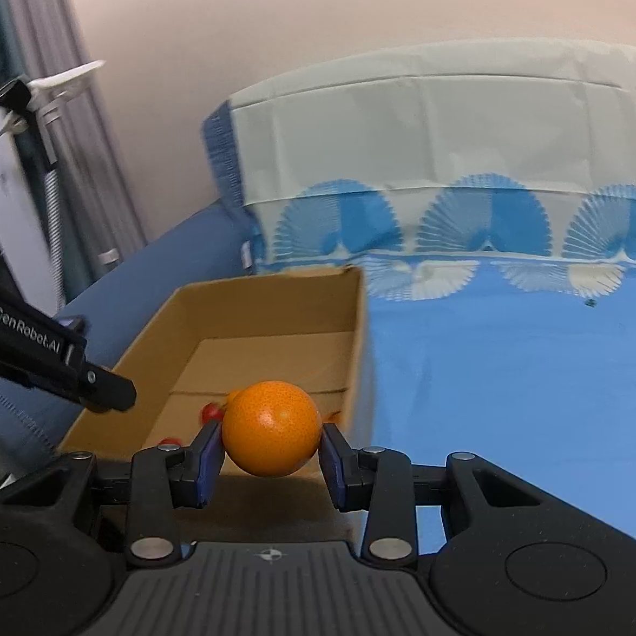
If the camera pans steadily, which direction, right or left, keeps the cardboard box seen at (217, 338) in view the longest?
Left
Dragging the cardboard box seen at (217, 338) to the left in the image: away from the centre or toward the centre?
Away from the centre
